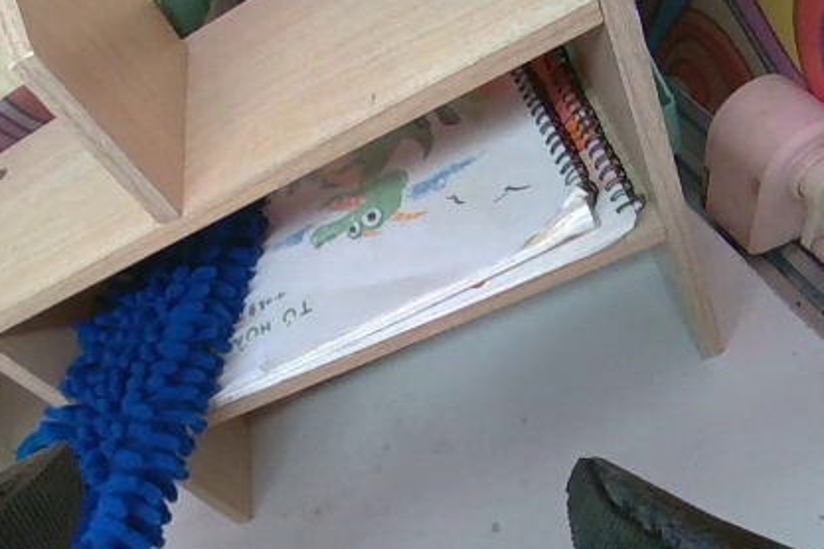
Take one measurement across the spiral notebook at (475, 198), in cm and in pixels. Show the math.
Actual span ≈ 21.4 cm
Endpoints: (244, 312), (603, 137)
Apparent span = sqrt((603 - 244)^2 + (312 - 137)^2) = 399 px
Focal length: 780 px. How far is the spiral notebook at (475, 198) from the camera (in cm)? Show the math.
Depth = focal length * actual span / apparent span = 780 * 21.4 / 399 = 41.8 cm
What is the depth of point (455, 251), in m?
0.396
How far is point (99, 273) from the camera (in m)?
0.357
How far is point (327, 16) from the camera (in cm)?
35.9
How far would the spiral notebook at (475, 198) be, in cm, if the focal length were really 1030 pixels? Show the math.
Depth = focal length * actual span / apparent span = 1030 * 21.4 / 399 = 55.2 cm
